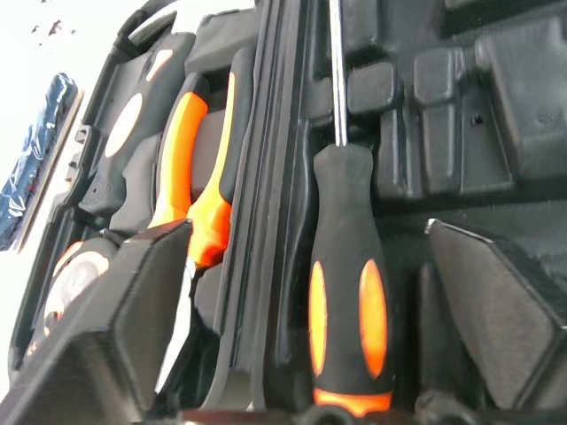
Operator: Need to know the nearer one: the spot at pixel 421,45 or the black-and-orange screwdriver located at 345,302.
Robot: The black-and-orange screwdriver located at 345,302.
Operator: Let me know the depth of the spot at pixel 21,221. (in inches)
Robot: 10.6 in.
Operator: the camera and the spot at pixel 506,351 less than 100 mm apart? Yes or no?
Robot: Yes.
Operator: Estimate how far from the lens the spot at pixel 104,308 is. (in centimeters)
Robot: 6.1 cm.
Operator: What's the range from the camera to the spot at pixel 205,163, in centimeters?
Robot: 16.1 cm.
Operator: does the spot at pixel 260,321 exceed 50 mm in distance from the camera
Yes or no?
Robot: Yes.
